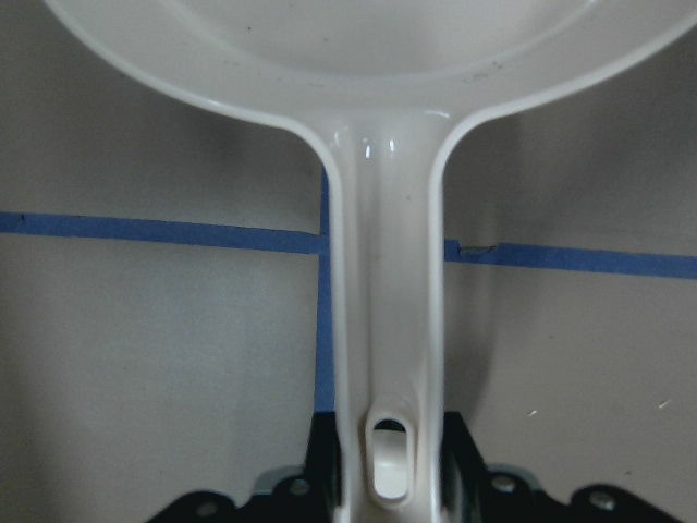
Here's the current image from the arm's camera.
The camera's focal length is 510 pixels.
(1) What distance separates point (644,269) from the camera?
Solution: 8.2 in
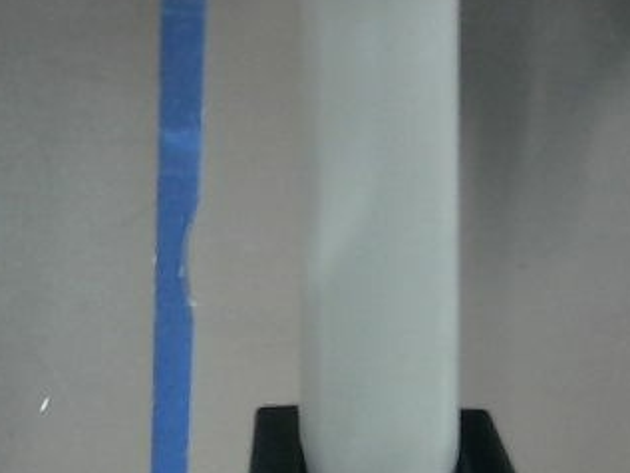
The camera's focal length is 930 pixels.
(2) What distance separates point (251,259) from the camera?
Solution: 9.1 in
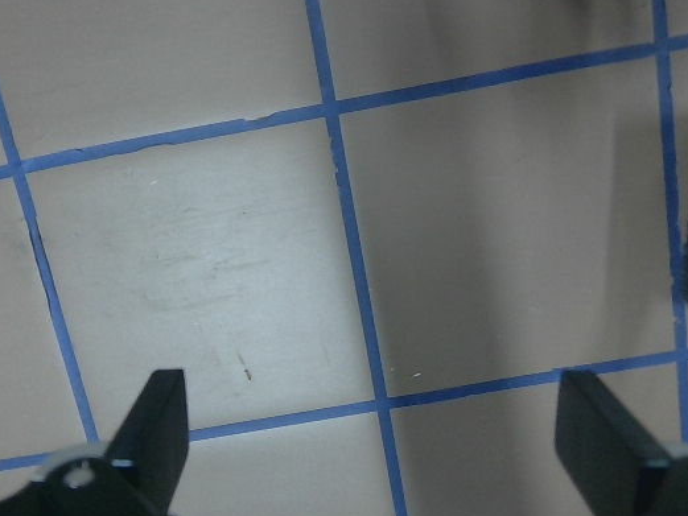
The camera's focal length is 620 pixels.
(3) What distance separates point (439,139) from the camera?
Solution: 17.9 in
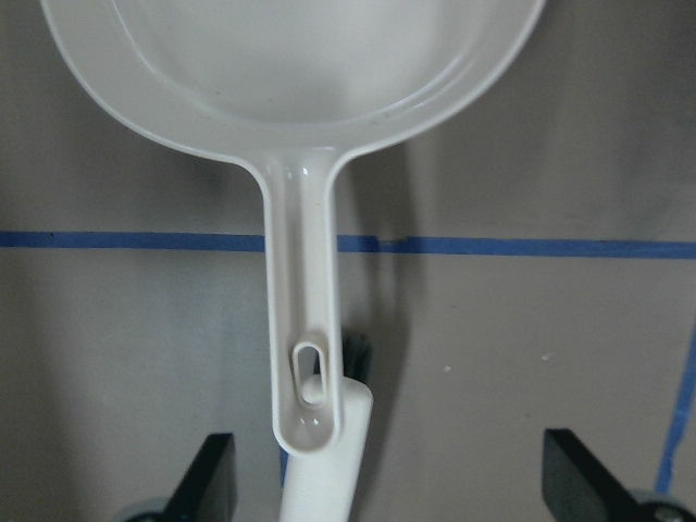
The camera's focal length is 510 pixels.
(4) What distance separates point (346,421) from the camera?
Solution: 10.0 in
